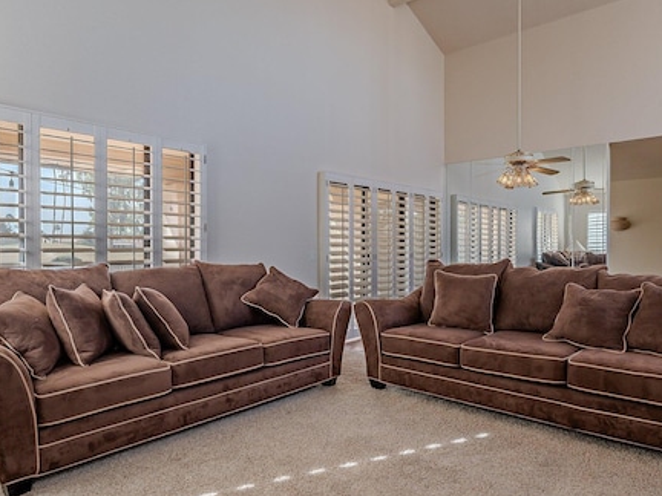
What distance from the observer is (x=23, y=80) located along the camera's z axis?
3.47 m

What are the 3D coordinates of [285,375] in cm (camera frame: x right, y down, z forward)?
(-32, 92, 368)

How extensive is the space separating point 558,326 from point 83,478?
2.93m

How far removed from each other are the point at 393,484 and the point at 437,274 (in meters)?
2.16

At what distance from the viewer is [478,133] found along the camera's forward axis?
285 inches

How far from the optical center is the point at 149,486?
244cm

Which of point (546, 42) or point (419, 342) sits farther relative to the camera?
point (546, 42)

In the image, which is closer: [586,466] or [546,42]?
[586,466]

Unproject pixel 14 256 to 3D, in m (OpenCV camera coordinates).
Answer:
(-2.10, 0.06, 3.42)

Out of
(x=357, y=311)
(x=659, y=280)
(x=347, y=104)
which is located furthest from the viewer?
(x=347, y=104)

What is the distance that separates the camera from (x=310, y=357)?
388cm

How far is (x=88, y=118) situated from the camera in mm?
3814

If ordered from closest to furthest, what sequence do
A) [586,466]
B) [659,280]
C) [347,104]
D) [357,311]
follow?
[586,466], [659,280], [357,311], [347,104]

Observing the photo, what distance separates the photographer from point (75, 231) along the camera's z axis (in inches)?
147

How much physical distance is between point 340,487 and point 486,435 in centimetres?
110

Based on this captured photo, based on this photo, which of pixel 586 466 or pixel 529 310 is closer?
pixel 586 466

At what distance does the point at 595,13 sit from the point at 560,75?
78cm

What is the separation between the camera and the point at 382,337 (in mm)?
3972

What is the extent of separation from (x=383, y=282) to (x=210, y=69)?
3.18 m

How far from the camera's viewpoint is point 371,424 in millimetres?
3238

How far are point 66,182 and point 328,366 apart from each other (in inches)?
93.0

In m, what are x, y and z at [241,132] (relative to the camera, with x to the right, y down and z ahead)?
(-0.85, -1.10, 4.89)

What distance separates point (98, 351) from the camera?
2938mm
